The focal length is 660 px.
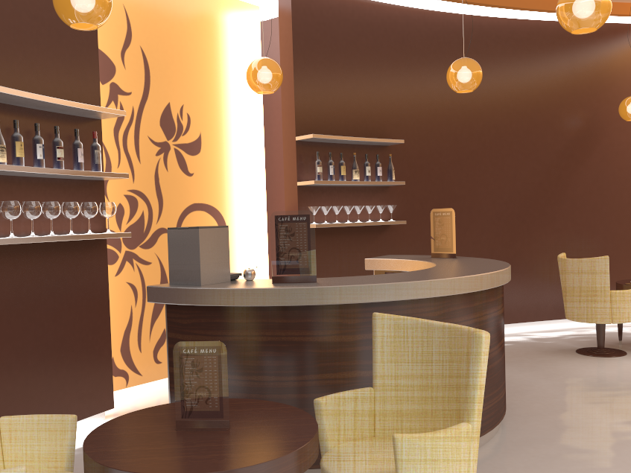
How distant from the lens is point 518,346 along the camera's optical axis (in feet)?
23.7

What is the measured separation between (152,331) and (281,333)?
9.37ft

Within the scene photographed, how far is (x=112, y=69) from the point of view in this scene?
5801 mm

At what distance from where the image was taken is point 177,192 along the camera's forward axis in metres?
6.35

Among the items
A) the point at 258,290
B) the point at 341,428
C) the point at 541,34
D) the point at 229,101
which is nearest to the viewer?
the point at 341,428

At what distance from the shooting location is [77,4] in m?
3.29

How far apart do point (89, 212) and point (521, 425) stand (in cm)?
330

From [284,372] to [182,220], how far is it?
313 centimetres

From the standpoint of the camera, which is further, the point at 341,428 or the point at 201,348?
the point at 341,428

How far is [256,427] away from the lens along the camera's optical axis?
249 centimetres

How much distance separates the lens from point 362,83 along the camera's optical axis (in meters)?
7.11

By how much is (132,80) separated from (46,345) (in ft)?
8.78

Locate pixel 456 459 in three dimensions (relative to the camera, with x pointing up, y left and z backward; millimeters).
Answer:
(-825, -519, -2437)

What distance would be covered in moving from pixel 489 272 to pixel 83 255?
278 cm

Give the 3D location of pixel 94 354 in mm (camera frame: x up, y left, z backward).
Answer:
(-851, 1594, -4737)

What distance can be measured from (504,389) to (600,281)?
2483 millimetres

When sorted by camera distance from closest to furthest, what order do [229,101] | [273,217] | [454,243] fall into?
1. [273,217]
2. [454,243]
3. [229,101]

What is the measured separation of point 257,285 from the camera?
3.69 metres

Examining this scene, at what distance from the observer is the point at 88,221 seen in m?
4.71

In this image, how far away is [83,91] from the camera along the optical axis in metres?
4.68

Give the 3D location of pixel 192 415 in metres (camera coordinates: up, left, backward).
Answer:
(-0.68, 0.47, -2.51)

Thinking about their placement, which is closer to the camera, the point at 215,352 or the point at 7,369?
the point at 215,352

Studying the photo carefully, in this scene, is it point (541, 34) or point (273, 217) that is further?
point (541, 34)
